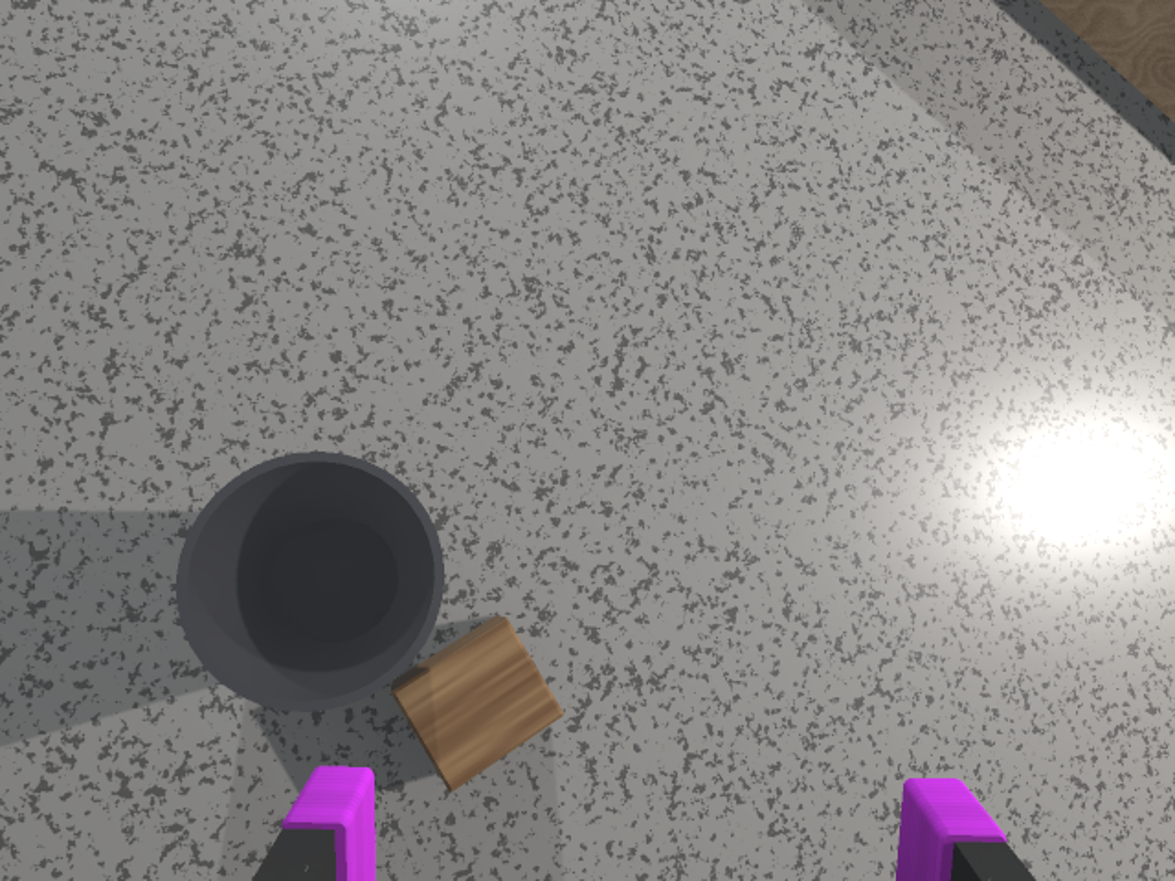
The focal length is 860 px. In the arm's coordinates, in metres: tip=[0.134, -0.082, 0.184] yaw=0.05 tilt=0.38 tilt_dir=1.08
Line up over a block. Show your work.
Block: pixel (476, 702)
Spot straight below the gripper: (514, 704)
Gap right in the image ≈ -0.013 m
Gap up in the image ≈ 0.001 m
Image right, in the arm's axes = (cos(yaw), sin(yaw)) = (cos(0.05), sin(0.05)) = (0.999, 0.050)
Image up, in the arm's axes = (-sin(yaw), cos(yaw)) = (-0.050, 0.999)
Move = gap right × image right + gap up × image up = -0.013 × (0.999, 0.050) + 0.001 × (-0.050, 0.999) = (-0.013, 0.000) m
Target = tip + move = (0.134, -0.082) + (-0.013, 0.000) = (0.121, -0.082) m
Distance to move = √((-0.013)² + 0.000²) = 0.013 m
Lined up to begin with (within 0.02 m)? 0.013 < 0.02, so yes
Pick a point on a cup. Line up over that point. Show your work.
Cup: pixel (311, 580)
Spot straight below the gripper: (514, 704)
Gap right in the image ≈ -0.075 m
Gap up in the image ≈ 0.042 m
Image right, in the arm's axes = (cos(yaw), sin(yaw)) = (cos(0.05), sin(0.05)) = (0.999, 0.050)
Image up, in the arm's axes = (-sin(yaw), cos(yaw)) = (-0.050, 0.999)
Move = gap right × image right + gap up × image up = -0.075 × (0.999, 0.050) + 0.042 × (-0.050, 0.999) = (-0.077, 0.038) m
Target = tip + move = (0.134, -0.082) + (-0.077, 0.038) = (0.057, -0.044) m
Distance to move = √((-0.077)² + 0.038²) = 0.086 m
Lined up to begin with (within 0.02 m)? 0.086 ≥ 0.02, so no
